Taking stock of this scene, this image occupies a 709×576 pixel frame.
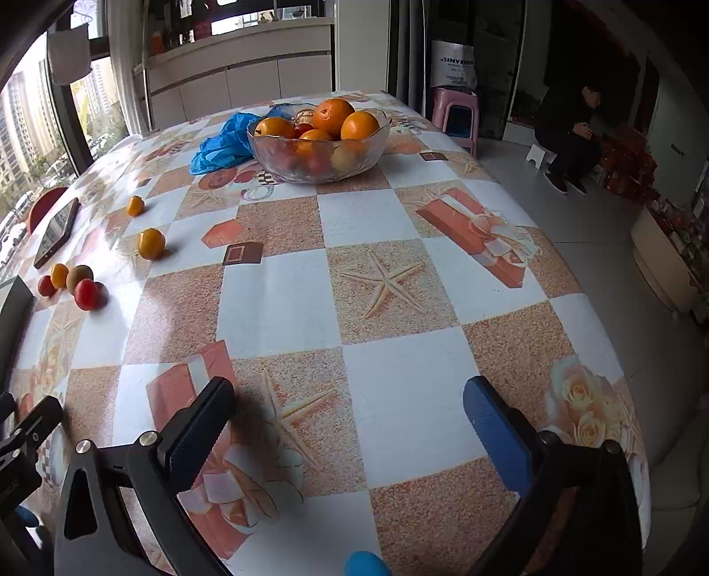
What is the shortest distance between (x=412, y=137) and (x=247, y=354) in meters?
0.288

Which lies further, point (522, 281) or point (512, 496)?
point (522, 281)

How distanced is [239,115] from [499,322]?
0.317 metres

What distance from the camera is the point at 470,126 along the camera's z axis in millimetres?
1303

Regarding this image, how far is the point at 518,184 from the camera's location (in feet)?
4.398

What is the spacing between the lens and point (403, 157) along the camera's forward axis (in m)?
0.238

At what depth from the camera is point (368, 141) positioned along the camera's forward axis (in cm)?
17.8

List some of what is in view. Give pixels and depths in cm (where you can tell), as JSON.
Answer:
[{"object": "person", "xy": [570, 138]}, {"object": "pink stool", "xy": [442, 100], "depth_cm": 113.6}, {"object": "loose fruits", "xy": [87, 293]}, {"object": "crumpled blue plastic bag", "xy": [222, 142], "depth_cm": 22.9}, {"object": "glass bowl", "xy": [284, 171]}]

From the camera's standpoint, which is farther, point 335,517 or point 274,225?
point 274,225

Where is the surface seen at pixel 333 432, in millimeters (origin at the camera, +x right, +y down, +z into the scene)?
(-6, 53, 102)

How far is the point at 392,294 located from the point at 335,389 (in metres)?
0.058

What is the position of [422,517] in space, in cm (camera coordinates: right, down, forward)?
(2.9, 8.4, 7.9)

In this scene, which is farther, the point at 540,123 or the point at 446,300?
the point at 540,123

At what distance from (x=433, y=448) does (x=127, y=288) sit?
8.24 inches

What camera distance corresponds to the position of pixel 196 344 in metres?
0.124

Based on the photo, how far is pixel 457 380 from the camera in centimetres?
11.3

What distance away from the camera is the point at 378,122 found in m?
0.183

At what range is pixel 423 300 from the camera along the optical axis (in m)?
0.140
